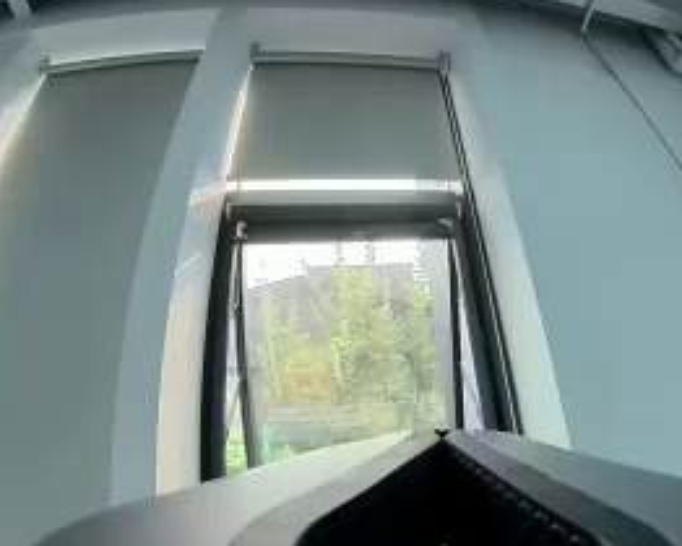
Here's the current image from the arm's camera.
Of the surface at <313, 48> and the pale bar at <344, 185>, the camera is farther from the surface at <313, 48>.
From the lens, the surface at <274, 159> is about 1.22 m away.
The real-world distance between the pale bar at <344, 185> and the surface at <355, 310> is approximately 0.39 m.
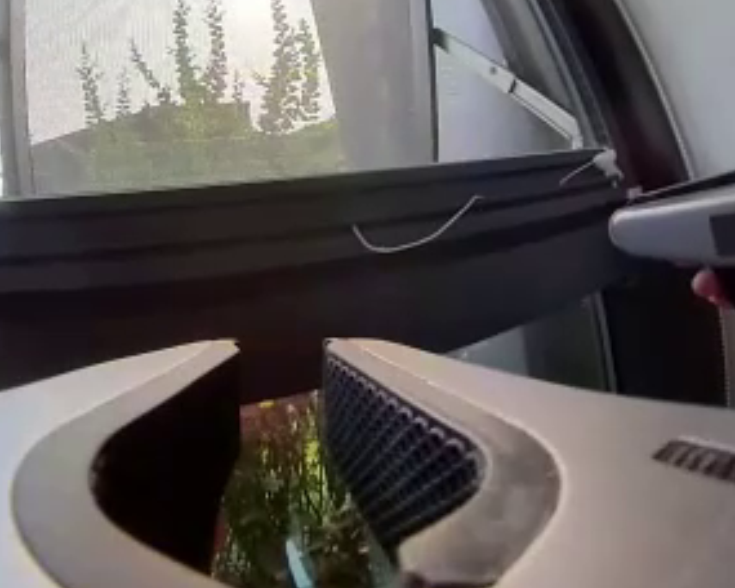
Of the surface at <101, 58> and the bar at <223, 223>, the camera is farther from the surface at <101, 58>.
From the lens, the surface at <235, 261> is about 0.22 m away.
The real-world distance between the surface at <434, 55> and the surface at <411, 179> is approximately 0.45 m.
